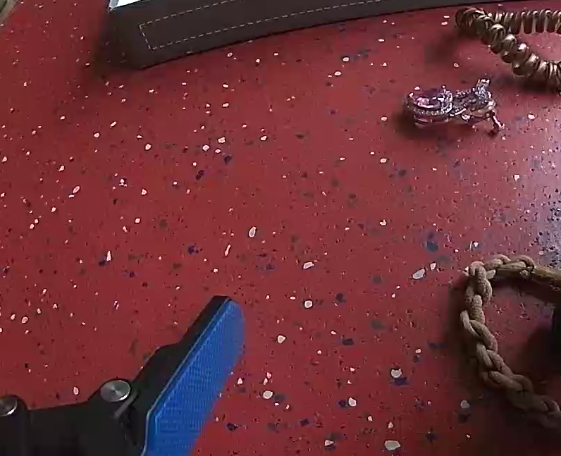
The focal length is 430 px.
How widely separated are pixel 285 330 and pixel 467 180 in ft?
0.249

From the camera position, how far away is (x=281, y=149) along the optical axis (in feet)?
0.511

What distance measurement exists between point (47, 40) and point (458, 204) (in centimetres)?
27.8

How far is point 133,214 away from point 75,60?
13.0 cm

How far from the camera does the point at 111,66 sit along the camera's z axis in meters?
0.208

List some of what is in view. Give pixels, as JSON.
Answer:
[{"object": "braided tan bracelet", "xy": [533, 336]}]

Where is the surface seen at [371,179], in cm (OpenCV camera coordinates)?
(3.0, -1.6, 14.2)

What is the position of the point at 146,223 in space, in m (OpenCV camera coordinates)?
(-0.049, -0.001, 0.154)

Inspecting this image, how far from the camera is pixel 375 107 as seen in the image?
0.512 feet

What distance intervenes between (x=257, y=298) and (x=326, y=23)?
129 mm

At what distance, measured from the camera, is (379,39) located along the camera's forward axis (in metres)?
0.174

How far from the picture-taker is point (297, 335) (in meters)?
0.123

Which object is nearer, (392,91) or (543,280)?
(543,280)

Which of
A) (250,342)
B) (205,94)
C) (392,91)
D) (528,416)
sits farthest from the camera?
(205,94)

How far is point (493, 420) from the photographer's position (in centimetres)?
9.9

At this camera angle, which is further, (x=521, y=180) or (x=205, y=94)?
(x=205, y=94)

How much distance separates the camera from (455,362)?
109mm

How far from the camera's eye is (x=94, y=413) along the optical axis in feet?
0.248
